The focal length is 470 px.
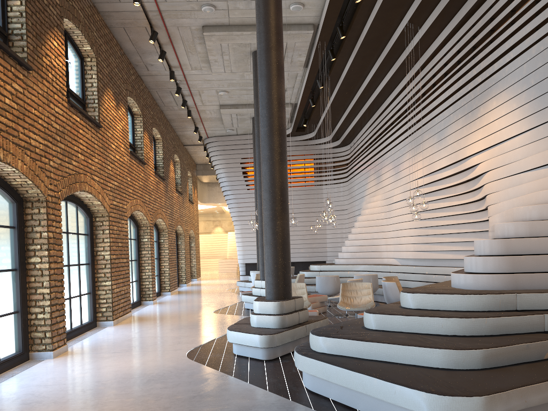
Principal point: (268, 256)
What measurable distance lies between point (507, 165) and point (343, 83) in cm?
677

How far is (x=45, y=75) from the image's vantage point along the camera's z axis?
6629mm

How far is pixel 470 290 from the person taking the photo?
4.91 meters

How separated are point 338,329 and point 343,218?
13.9 metres

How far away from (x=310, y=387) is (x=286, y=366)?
1.09m

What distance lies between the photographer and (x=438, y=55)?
30.7ft

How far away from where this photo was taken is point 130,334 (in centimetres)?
830

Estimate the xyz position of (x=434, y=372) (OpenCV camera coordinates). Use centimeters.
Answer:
(133, 93, 379)

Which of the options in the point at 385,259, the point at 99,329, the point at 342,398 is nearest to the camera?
the point at 342,398

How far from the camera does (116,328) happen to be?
9.08 metres

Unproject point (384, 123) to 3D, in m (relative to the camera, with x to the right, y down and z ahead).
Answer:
(3.29, -3.76, 13.36)

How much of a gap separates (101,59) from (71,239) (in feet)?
12.1

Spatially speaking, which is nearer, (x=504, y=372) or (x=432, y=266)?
(x=504, y=372)

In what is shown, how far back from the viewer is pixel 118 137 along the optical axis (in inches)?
404

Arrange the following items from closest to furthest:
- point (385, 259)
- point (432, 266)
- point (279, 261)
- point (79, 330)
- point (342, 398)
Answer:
point (342, 398)
point (279, 261)
point (79, 330)
point (432, 266)
point (385, 259)

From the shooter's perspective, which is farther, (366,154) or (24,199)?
(366,154)

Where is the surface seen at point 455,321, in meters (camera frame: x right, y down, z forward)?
(1.70, 0.59, 4.29)

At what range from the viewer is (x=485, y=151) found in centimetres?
749

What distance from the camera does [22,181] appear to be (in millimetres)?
6092

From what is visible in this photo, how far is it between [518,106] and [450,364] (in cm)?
441

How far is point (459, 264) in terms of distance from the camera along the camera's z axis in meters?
9.93

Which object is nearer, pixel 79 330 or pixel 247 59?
pixel 79 330

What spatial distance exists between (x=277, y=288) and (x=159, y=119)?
418 inches
